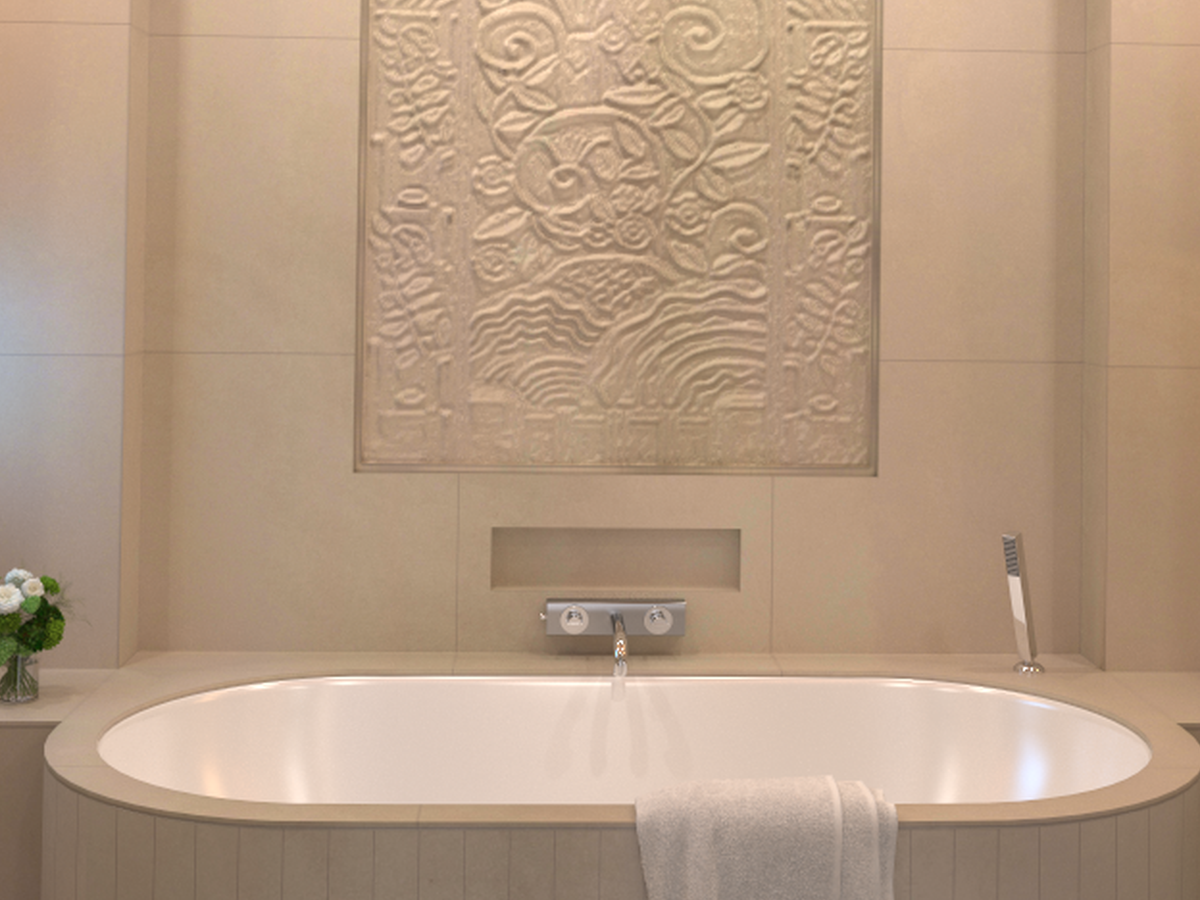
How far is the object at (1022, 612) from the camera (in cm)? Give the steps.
Edge pixels: (1015, 533), (1030, 673)
Real size ≈ 27.7 cm
Apparent size = √((1030 - 1015)² + (673 - 533)²) = 141 px
Focal length ≈ 1710 px
Depth = focal length · real size / apparent size = 1710 · 27.7 / 141 = 335.9 cm
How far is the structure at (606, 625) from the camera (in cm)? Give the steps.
Edge pixels: (545, 631), (684, 632)
Real size ≈ 27.2 cm
Apparent size = √((684 - 545)² + (632 - 631)²) = 139 px
Depth = focal length · real size / apparent size = 1710 · 27.2 / 139 = 334.6 cm
